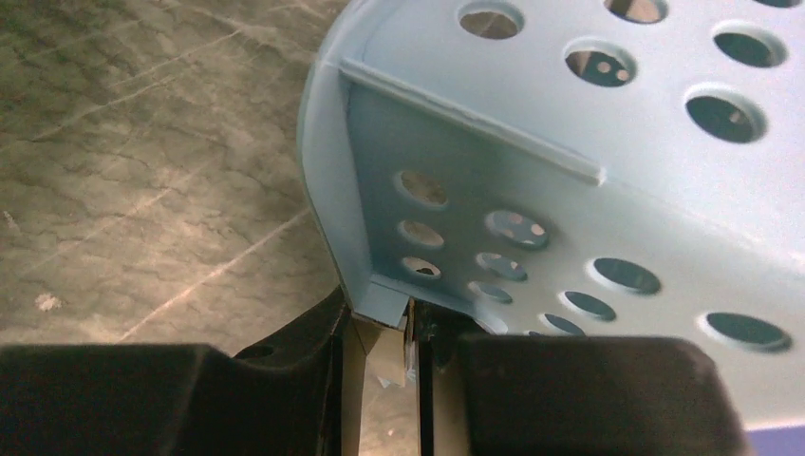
Give me the fingertip distance to the light blue perforated basket located at column 552, row 144. Answer in millimetres.
96
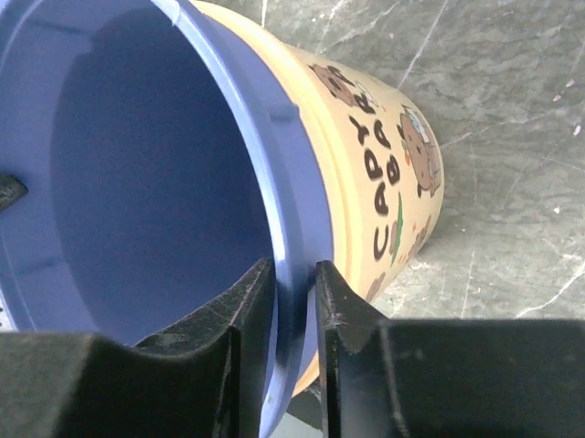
Give me the fingertip distance to the bucket located at column 207, row 151. Answer in millimetres.
195
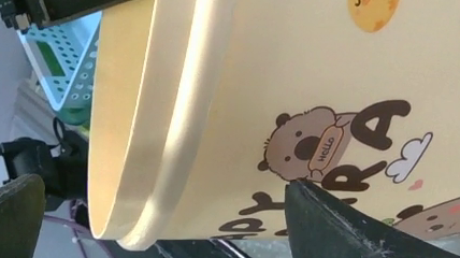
Give me the fingertip distance to the bucket located at column 372, row 47. Answer in millimetres.
78
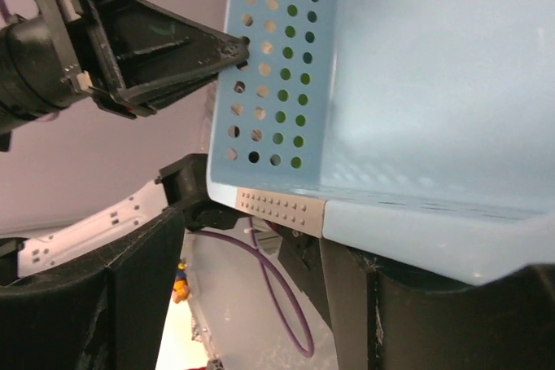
Give me the fingertip distance to the light blue perforated basket located at column 408, row 105. Answer in millimetres.
109
